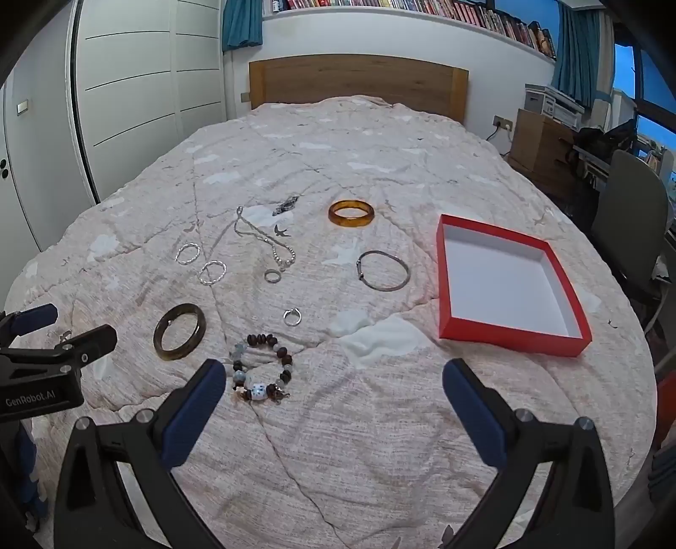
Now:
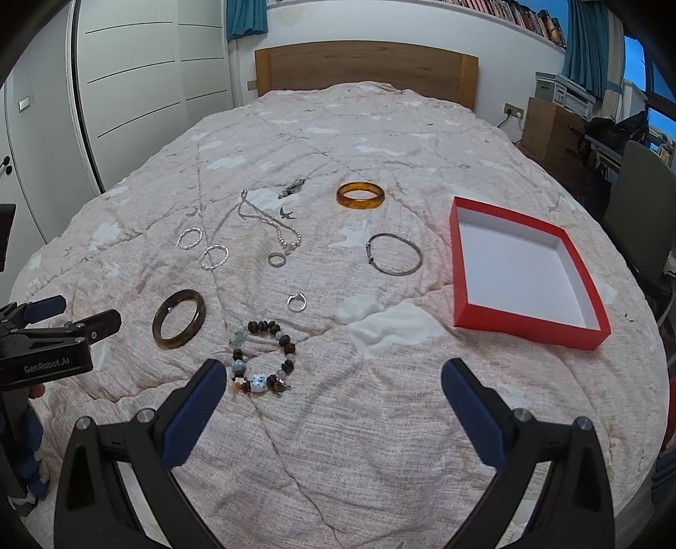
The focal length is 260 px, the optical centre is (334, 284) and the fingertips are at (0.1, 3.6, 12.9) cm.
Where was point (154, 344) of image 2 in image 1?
[156, 355]
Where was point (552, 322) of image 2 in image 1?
[534, 332]
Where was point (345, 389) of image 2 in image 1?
[340, 396]
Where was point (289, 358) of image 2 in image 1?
[287, 368]
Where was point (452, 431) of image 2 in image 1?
[438, 434]
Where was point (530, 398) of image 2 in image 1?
[513, 403]
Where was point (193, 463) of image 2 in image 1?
[196, 468]
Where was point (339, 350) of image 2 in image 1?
[333, 361]
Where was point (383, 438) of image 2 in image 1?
[375, 440]
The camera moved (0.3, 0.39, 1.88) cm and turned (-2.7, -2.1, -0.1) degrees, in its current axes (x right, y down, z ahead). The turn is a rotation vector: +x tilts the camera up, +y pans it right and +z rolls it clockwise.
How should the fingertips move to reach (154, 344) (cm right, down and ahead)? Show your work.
In image 1: (156, 355)
Lens distortion: large, but it mostly cancels out here
Corrected for the turn = (156, 355) rotated by (2.7, 2.1, 0.1) degrees = (171, 340)
Shift in x = 171 - 154 = 17 px
Pixels from centre = 171 - 334 = -163 px
Depth = (focal length × move right - pixels from centre × move ahead) / shift = (260 × 0.3 - (-163) × 1.88) / 17 = (78 - (-306.44)) / 17 = 384.44 / 17 = 22.6 cm
Right of the camera ≈ -19.4 cm
Down from the camera ≈ 6.5 cm
Offset = (right, down, depth) - fingertips = (-19.4, 6.5, 22.6) - (0.1, 3.6, 12.9) = (-19.5, 2.9, 9.7) cm
Is that point where the fingertips would close? no
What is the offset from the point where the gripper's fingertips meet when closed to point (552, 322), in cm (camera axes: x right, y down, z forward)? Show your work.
In image 1: (534, 332)
Lens distortion: too large to triangulate
Depth by eye ≈ 17.6 cm
Right of the camera ≈ 20.4 cm
Down from the camera ≈ 3.6 cm
Offset = (right, down, depth) - fingertips = (20.4, 3.6, 17.6) - (0.1, 3.6, 12.9) = (20.3, 0.0, 4.7) cm
Is that point where the fingertips would close? no
